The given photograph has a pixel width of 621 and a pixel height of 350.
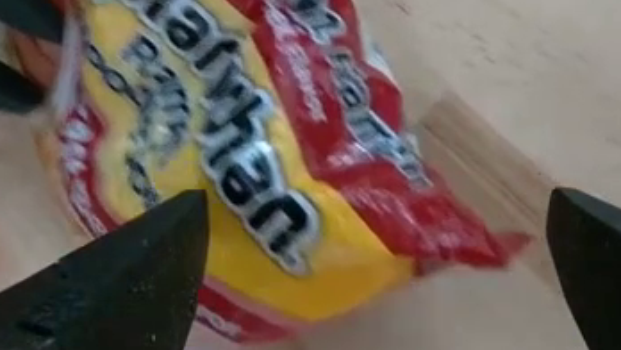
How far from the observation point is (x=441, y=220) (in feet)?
0.36

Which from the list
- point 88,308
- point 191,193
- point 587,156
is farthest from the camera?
point 587,156

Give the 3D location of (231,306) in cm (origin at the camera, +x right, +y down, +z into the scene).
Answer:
(-1.7, 2.8, 12.7)

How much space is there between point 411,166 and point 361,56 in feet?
0.09

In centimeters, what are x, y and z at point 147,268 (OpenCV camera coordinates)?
(-2.2, 1.3, 8.2)

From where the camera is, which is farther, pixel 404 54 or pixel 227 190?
pixel 404 54

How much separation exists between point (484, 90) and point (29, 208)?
15.2cm

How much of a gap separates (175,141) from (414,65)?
0.205ft

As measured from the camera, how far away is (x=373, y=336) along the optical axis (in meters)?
0.15

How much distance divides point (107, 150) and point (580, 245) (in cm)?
10.1

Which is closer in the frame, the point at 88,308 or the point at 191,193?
the point at 88,308

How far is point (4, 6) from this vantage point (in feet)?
0.51

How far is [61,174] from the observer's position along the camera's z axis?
145 millimetres

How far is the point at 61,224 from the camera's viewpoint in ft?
0.64

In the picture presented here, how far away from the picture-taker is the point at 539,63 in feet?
0.44

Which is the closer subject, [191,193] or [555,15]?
[191,193]

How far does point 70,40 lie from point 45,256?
84mm

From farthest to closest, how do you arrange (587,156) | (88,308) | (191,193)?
(587,156)
(191,193)
(88,308)

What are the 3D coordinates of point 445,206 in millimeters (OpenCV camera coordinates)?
(26, 6, 112)

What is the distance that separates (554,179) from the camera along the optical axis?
0.437ft

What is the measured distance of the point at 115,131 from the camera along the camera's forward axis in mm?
134

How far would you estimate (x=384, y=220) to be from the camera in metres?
0.11

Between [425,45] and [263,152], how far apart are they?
57 mm
